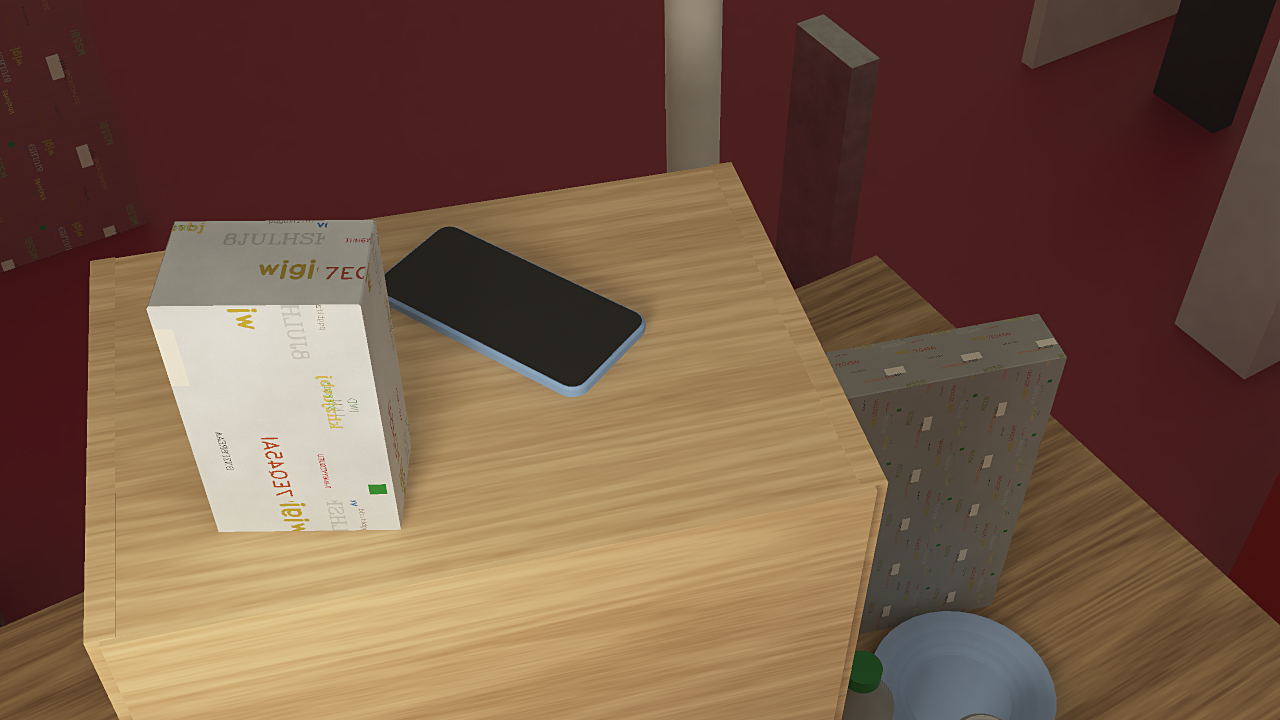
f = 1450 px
Input: I'm trying to figure out if the box located at (949, 456) or the surface at (423, 474) is closer to the camera. Which?
Output: the surface at (423, 474)
Input: Which of these two is further from the camera: the phone located at (512, 310), the surface at (912, 205)?
Output: the surface at (912, 205)
Input: How far does the camera sit from the surface at (805, 270)?
Output: approximately 2.90 m
